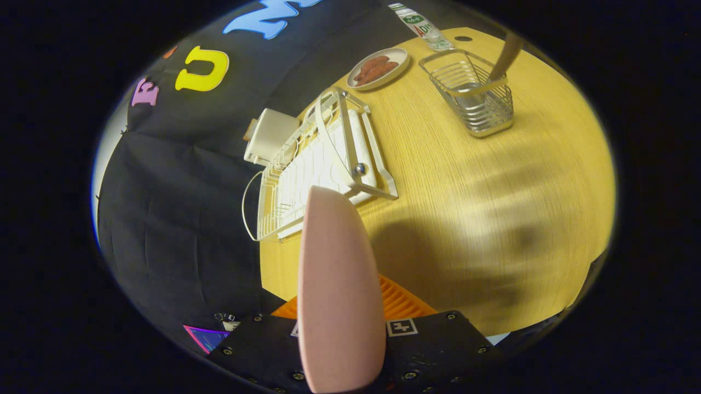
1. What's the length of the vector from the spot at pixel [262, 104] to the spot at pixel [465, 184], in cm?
84.1 centimeters
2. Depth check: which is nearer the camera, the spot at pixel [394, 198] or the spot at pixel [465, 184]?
the spot at pixel [465, 184]
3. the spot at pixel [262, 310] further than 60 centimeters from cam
yes
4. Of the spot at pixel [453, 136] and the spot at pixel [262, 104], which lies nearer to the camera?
the spot at pixel [453, 136]
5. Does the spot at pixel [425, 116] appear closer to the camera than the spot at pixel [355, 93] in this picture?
yes
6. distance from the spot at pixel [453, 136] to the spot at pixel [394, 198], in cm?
13.0 centimeters
